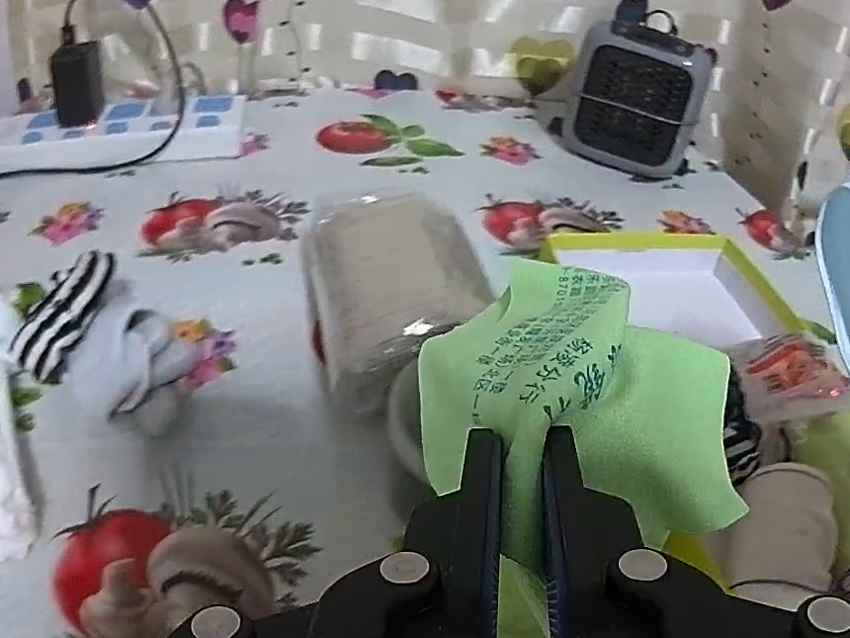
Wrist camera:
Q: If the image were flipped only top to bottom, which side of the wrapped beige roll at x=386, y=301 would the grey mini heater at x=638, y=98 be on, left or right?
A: right
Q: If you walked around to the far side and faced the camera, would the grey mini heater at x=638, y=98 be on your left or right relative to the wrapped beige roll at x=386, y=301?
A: left
